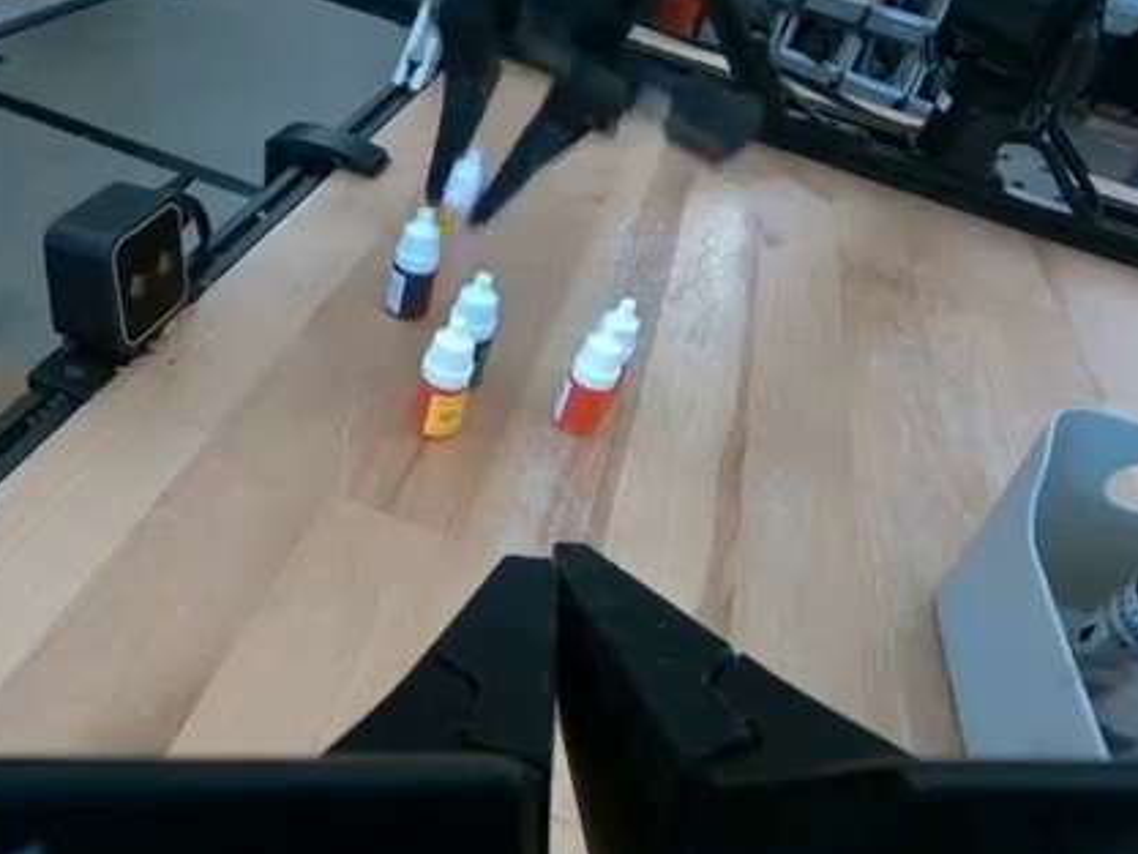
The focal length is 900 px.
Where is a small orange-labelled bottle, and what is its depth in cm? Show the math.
Location: (446, 369)
Edge pixels: (433, 439), (457, 316)
Apparent span = √((457 − 433)² + (439 − 316)²) = 125 px
True span ≈ 4.6 cm
Depth = focal length × true span ÷ apparent span = 900 × 4.6 ÷ 125 = 33.1 cm
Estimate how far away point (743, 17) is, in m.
0.591
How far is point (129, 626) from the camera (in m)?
0.247
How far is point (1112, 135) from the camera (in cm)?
246.4
